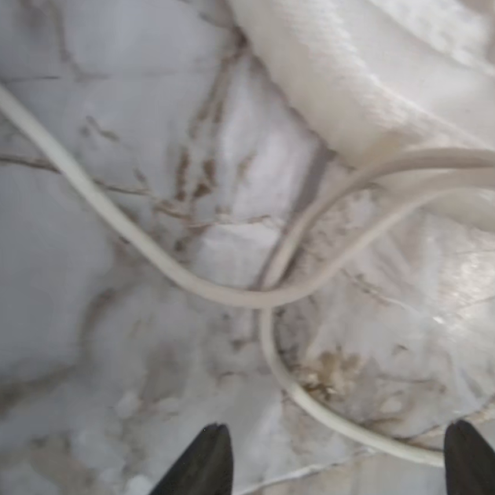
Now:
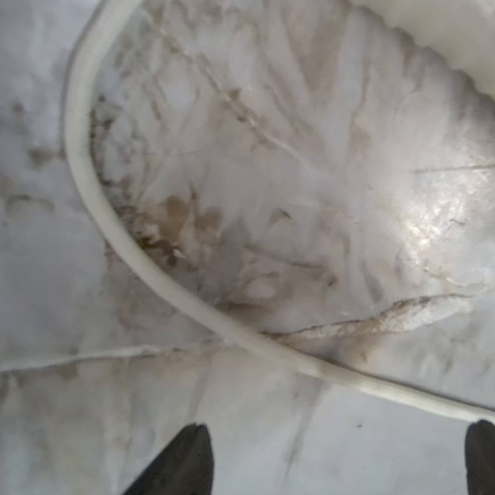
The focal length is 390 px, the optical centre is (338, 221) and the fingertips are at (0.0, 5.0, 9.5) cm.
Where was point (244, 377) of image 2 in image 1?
[387, 477]
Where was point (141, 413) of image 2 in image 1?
out of view
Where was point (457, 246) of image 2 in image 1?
out of view
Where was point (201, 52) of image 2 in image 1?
[337, 257]
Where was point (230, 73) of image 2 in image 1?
[356, 265]
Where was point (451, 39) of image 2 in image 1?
[487, 222]
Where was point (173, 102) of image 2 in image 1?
[321, 290]
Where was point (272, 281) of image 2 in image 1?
[399, 397]
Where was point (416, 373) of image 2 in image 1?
out of view
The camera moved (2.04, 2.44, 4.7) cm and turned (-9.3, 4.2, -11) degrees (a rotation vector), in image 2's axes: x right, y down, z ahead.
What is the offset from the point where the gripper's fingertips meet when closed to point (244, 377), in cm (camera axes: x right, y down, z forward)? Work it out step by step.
Match in image 1: (387, 477)
Lens distortion: small
Corrected for the turn = (387, 477) rotated by (9.3, -4.2, 11) degrees = (316, 396)
Disparity in x = 316 − 244 = 72 px
Pixels from centre = 316 − 338 = -22 px
Depth = (focal length × move right − pixels from centre × move ahead) / disparity = (390 × 2.04 − (-22) × 4.7) / 72 = (795.6 − (-103.4)) / 72 = 899 / 72 = 12.5 cm
Right of the camera ≈ -3.0 cm
Down from the camera ≈ 4.7 cm
From the fingertips = (right, down, depth) − fingertips = (-3.0, 4.7, 12.5) − (0.0, 5.0, 9.5) = (-3.0, -0.3, 3.0) cm
Would closing now pinch that exact spot? no
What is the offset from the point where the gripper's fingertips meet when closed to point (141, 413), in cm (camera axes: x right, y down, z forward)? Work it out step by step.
Match in image 1: out of view, so can't triangulate
Estimated depth ≈ 12.1 cm
Right of the camera ≈ -6.1 cm
Down from the camera ≈ 5.6 cm
From the fingertips = (right, down, depth) − fingertips = (-6.1, 5.6, 12.1) − (0.0, 5.0, 9.5) = (-6.1, 0.6, 2.6) cm
Would closing now pinch that exact spot? no
